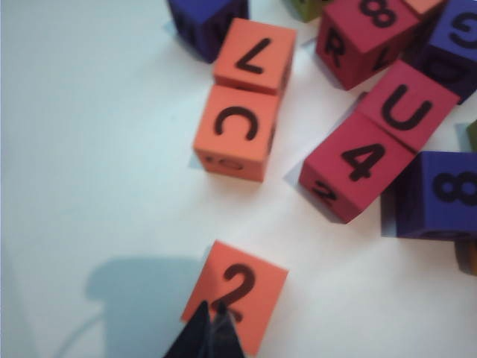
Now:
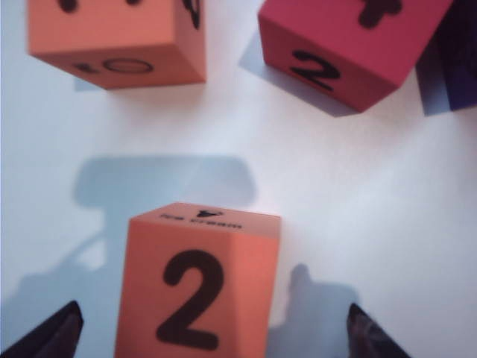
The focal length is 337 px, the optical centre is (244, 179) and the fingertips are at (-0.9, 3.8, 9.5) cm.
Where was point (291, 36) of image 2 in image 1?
[316, 174]
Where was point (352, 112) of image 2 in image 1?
[341, 222]
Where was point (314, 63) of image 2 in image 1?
[325, 190]
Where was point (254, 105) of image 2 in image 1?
[285, 204]
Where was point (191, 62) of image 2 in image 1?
[262, 171]
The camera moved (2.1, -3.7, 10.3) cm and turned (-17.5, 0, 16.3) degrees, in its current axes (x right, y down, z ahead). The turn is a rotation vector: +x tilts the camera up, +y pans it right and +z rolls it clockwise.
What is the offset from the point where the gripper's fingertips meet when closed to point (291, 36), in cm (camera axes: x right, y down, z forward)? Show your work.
Match in image 1: (316, 174)
Lens distortion: small, but the parallax is too slight for a reliable depth
Estimated depth ≈ 10.9 cm
Right of the camera = (x - centre x) × depth / focal length = (291 - 244) × 10.9 / 337 = 1.5 cm
Down from the camera = (y - centre y) × depth / focal length = (36 - 179) × 10.9 / 337 = -4.6 cm
From the fingertips = (right, down, depth) - fingertips = (1.5, -4.6, 10.9) - (-0.9, 3.8, 9.5) = (2.4, -8.4, 1.4) cm
Between the fingers? no
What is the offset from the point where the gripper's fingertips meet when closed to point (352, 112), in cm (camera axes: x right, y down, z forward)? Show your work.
Match in image 1: (341, 222)
Lens distortion: small
Corrected for the turn = (341, 222) rotated by (17.5, 0, -16.3) degrees = (336, 90)
Disparity in y = 90 - 112 = -22 px
Pixels from centre = 90 - 179 = -89 px
Depth = (focal length × move down - pixels from centre × move ahead) / disparity = (337 × (-3.7) - (-89) × 10.3) / (-22) = (-1246.9 - (-916.7)) / (-22) = -330.2 / (-22) = 15.0 cm
Right of the camera = (x - centre x) × depth / focal length = (352 - 244) × 15.0 / 337 = 4.8 cm
Down from the camera = (y - centre y) × depth / focal length = (112 - 179) × 15.0 / 337 = -3.0 cm
From the fingertips = (right, down, depth) - fingertips = (4.8, -3.0, 15.0) - (-0.9, 3.8, 9.5) = (5.7, -6.8, 5.5) cm
Between the fingers? no
